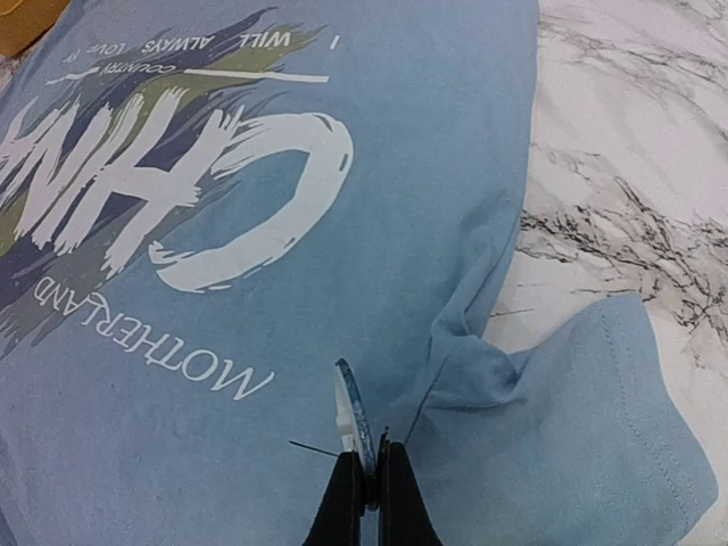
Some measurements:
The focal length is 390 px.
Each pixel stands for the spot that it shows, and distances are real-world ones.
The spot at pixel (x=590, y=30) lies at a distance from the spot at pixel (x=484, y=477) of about twenty-six centimetres.
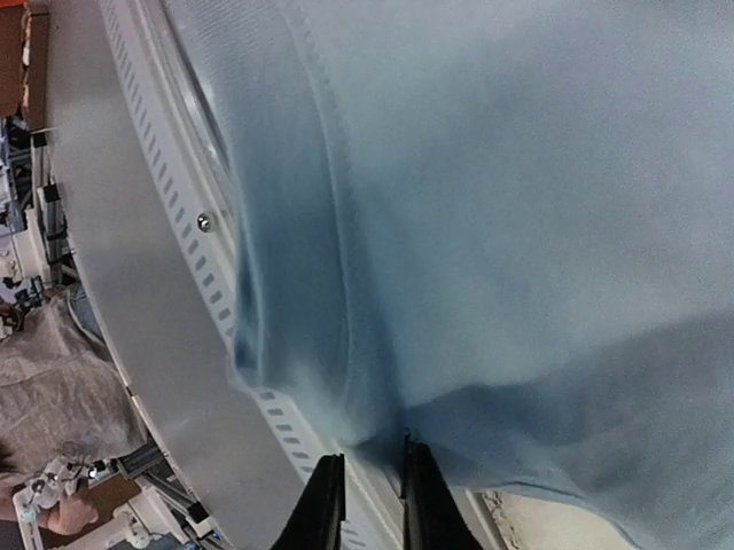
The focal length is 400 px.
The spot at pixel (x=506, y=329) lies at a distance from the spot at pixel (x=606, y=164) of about five centimetres.
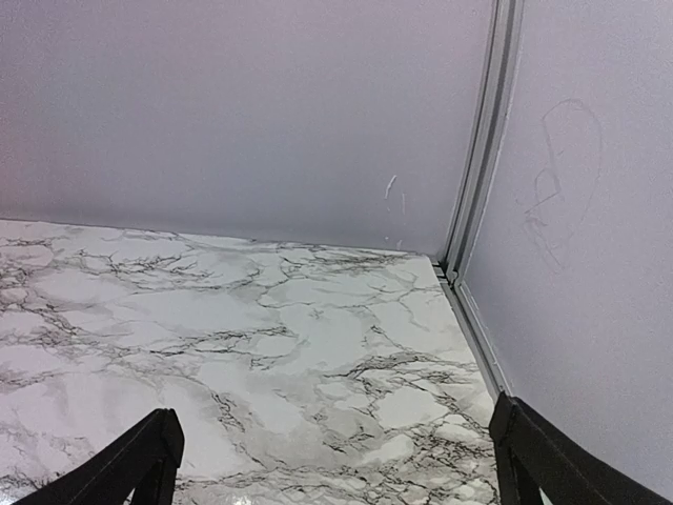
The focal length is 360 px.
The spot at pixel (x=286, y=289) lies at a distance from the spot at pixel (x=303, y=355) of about ten centimetres.
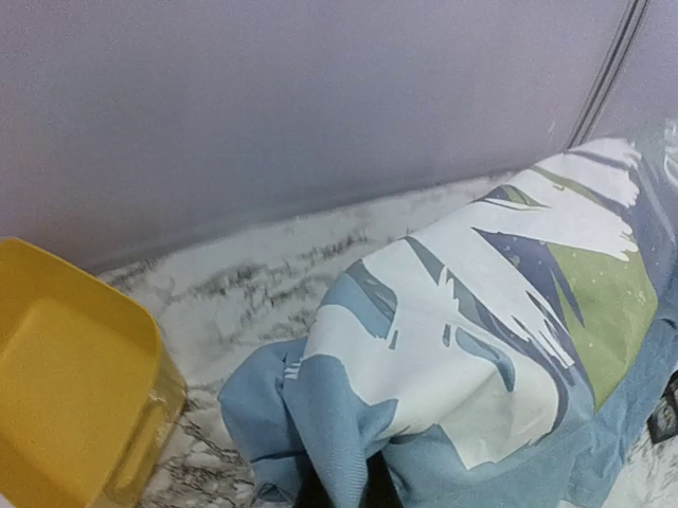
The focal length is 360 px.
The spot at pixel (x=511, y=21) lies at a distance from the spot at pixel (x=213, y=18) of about forty centimetres.
